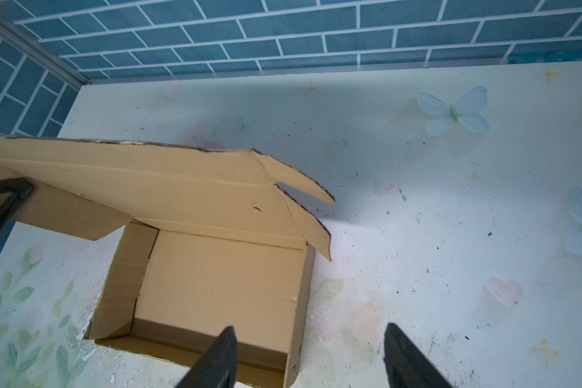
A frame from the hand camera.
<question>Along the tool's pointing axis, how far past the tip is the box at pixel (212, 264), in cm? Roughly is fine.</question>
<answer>approx. 23 cm</answer>
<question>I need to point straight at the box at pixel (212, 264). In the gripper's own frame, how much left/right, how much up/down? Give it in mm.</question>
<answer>155 mm to the left, 159 mm down</answer>
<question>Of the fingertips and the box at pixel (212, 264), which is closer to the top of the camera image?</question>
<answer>the box at pixel (212, 264)</answer>
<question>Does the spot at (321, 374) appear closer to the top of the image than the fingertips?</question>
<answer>no</answer>
